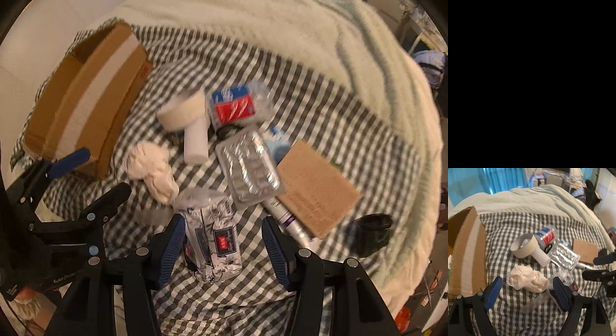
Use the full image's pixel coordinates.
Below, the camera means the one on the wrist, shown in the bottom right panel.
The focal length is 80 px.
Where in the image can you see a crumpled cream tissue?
(529, 279)

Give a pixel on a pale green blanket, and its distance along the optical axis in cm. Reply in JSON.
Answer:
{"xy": [537, 200], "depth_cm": 40.9}

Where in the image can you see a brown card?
(584,250)

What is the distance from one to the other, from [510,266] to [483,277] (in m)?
0.084

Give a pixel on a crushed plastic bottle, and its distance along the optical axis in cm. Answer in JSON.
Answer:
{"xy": [547, 236], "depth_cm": 23.9}

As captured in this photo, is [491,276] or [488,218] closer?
[491,276]

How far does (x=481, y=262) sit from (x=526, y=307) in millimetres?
173

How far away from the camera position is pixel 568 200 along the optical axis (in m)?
0.408

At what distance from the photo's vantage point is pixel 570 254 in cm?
23.0

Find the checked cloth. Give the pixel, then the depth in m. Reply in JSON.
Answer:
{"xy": [509, 230], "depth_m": 0.283}

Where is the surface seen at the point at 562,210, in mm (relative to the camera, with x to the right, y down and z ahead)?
(159, -216, 353)

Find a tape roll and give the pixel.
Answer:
[524, 246]

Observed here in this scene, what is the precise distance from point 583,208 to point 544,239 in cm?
38.3

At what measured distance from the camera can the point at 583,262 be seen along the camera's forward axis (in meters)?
0.207

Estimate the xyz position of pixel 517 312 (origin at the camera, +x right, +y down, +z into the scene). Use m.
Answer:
(-0.037, 0.158, 0.158)

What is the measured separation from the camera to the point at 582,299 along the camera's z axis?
58 mm

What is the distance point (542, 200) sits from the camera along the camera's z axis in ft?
1.333

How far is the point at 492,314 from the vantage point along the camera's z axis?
0.463 ft

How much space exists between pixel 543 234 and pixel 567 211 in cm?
24.0

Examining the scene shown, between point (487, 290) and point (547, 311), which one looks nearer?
point (487, 290)

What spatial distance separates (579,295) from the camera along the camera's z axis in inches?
2.52

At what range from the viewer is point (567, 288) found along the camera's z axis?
3.10 inches

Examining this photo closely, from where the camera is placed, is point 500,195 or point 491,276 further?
point 500,195
